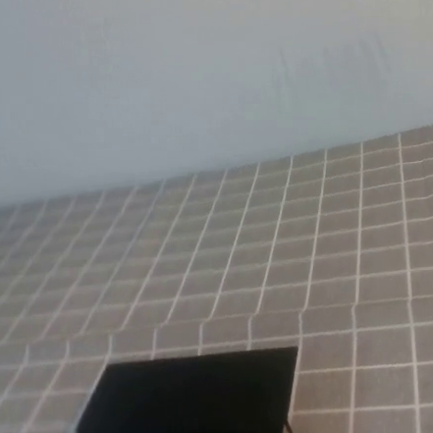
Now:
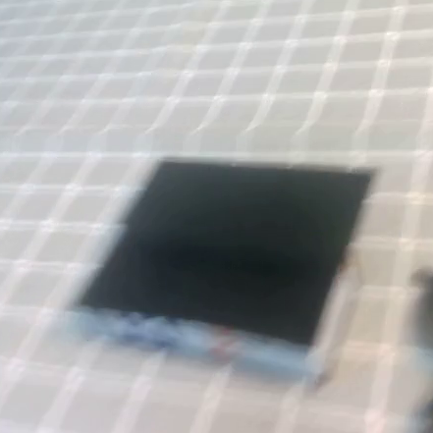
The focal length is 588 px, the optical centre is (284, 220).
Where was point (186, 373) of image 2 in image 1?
out of view
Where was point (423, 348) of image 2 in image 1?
out of view
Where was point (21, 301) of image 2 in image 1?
out of view
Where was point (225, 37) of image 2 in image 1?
[178, 248]
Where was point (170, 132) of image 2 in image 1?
[133, 334]
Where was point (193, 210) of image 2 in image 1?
[159, 402]
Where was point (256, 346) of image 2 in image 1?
out of view
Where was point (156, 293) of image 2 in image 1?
out of view
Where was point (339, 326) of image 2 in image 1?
out of view
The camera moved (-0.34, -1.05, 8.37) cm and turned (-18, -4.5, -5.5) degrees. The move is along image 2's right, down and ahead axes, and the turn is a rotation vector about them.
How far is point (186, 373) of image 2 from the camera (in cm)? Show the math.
In image 1: out of view, so can't triangulate
Depth ≈ 35.9 cm
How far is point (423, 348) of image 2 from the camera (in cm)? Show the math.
In image 1: out of view, so can't triangulate
Depth ≈ 33.8 cm
